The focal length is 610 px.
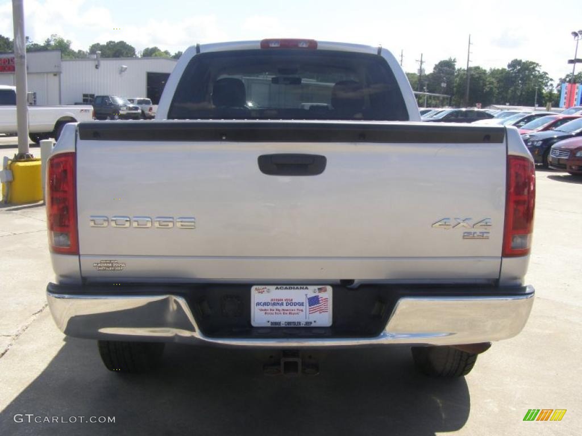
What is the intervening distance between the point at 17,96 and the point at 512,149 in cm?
930

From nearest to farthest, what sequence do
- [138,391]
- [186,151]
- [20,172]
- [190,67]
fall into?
[186,151]
[138,391]
[190,67]
[20,172]

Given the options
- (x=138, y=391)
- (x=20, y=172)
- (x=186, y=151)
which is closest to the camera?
(x=186, y=151)

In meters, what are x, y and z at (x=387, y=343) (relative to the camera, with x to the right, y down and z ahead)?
(0.44, 0.57, 2.79)

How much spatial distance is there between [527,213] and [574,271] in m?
4.33

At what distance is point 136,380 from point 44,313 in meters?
1.56

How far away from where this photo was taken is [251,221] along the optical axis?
273 cm

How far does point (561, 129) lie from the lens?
61.8 ft

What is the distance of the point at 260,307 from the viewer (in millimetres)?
2846

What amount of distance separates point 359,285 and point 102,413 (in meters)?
1.61

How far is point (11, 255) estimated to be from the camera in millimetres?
6633

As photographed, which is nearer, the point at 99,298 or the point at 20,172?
the point at 99,298

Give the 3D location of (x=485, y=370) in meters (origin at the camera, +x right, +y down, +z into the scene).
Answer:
(1.29, 1.01, 4.03)

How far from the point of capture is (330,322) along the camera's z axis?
288 centimetres

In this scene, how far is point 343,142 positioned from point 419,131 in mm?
342

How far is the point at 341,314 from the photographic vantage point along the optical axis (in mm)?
2900

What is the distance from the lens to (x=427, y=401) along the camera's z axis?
354cm

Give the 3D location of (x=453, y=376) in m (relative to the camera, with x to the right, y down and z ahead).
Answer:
(1.00, 0.98, 3.75)

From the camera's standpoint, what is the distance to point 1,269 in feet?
20.0

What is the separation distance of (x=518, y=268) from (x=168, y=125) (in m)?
1.74

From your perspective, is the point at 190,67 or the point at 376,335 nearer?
the point at 376,335

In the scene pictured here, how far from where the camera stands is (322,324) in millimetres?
2875

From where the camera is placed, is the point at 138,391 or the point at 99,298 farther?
the point at 138,391
